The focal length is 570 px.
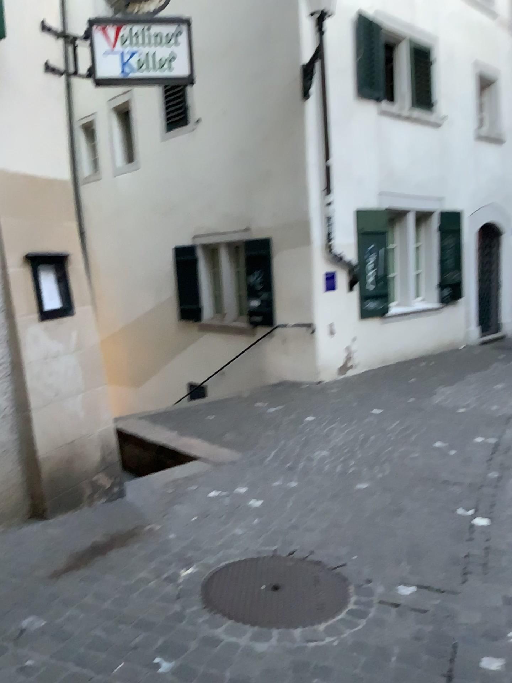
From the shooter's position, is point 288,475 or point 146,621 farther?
point 288,475

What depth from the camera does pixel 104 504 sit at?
13.1 feet

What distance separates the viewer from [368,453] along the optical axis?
4.98m

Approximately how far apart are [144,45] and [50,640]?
370 centimetres

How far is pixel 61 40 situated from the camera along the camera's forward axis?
13.0ft

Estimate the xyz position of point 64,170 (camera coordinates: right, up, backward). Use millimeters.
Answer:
(-1371, 1172, -4082)

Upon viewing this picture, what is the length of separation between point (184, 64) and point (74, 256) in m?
1.61

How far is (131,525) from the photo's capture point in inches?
139

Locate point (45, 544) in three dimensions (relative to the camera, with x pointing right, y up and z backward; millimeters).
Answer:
(-1182, -1186, -3207)

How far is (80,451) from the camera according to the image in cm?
396

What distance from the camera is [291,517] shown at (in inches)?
144

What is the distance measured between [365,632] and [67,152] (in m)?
3.62

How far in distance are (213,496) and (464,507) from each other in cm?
173

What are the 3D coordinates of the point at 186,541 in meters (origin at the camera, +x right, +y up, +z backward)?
(-0.39, -1.20, -3.28)

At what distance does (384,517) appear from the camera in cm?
361

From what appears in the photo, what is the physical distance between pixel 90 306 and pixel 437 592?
3.03m

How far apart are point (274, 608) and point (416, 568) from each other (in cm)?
86

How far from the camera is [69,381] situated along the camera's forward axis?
3.92m

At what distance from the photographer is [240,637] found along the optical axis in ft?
7.51
